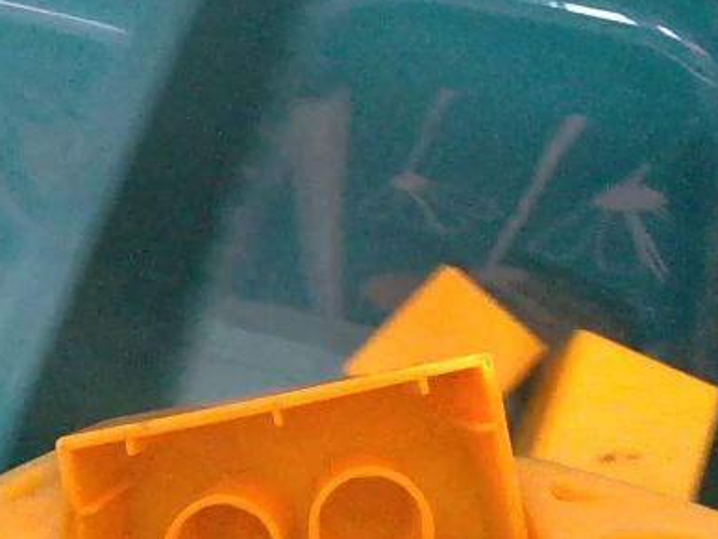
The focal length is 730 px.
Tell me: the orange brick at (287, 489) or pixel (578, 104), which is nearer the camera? The orange brick at (287, 489)
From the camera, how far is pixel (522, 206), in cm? 21.6 cm
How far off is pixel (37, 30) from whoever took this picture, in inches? 9.1 in
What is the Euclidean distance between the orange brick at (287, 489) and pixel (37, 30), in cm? 21.1 cm
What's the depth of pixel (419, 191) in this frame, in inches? 8.5 in
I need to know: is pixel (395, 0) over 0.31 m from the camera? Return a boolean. False
